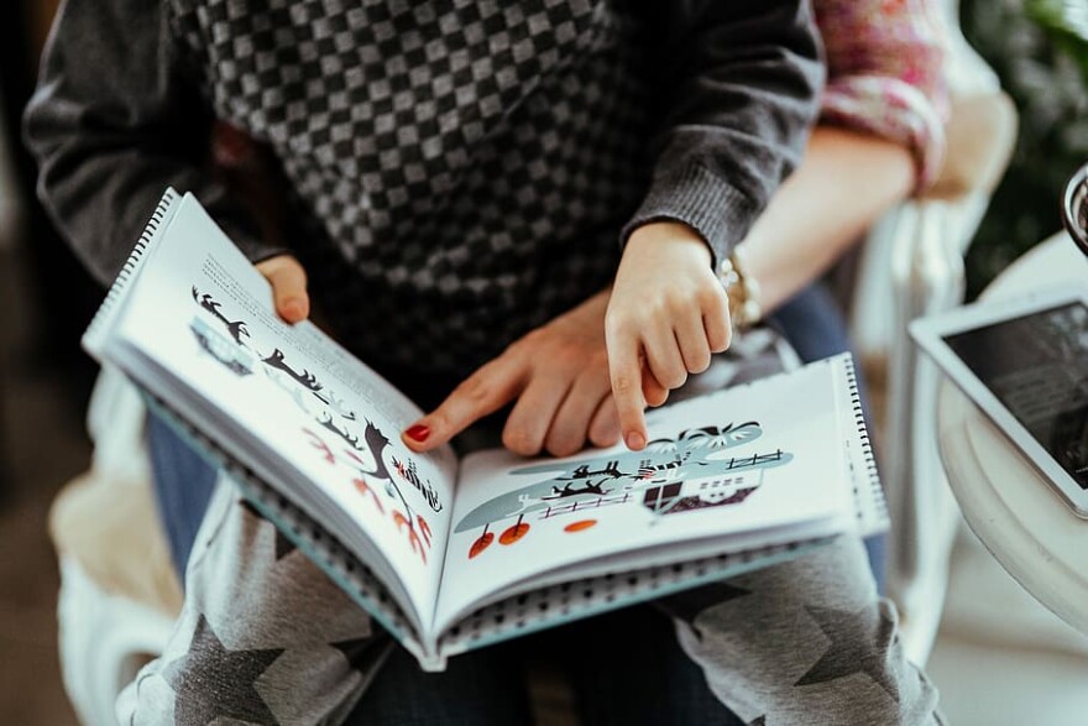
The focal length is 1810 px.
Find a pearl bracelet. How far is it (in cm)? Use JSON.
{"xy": [741, 290], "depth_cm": 109.0}
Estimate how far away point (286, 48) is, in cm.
103.7
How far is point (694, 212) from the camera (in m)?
0.982
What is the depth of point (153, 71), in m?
1.067
